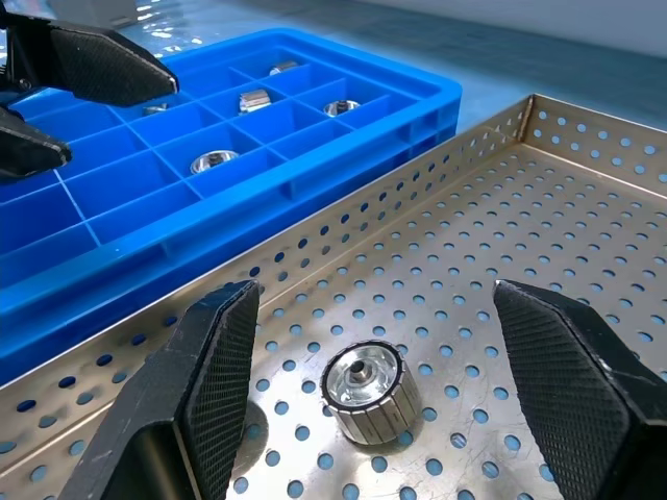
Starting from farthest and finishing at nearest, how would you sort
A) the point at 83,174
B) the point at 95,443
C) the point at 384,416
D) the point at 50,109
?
the point at 50,109 → the point at 83,174 → the point at 384,416 → the point at 95,443

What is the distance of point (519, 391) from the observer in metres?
0.09

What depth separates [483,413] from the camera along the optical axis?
17.2 centimetres

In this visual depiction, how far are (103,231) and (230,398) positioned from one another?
0.632 feet

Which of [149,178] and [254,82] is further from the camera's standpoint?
[254,82]

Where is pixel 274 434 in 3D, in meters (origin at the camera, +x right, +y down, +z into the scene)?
(-0.021, 0.077, 0.169)

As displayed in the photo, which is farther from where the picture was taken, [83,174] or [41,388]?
[83,174]

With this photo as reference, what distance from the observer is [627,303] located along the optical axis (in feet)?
0.68

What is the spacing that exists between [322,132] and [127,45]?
0.16 metres

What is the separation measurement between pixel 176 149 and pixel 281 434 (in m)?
0.21

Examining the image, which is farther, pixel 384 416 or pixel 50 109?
pixel 50 109

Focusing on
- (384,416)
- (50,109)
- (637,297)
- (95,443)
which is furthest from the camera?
(50,109)

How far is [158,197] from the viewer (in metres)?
0.24

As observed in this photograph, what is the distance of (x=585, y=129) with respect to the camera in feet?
0.97

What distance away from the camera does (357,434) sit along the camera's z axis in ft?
0.51

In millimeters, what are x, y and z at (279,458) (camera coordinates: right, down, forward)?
(-18, 83, 163)

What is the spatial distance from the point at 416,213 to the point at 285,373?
5.54 inches

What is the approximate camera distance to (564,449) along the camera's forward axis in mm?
72

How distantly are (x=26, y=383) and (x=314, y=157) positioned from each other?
0.16m

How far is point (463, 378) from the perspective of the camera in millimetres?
183

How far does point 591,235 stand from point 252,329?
23.2 centimetres

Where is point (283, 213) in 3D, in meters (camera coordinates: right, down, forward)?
(-0.023, -0.020, 0.223)

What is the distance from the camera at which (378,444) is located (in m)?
0.17
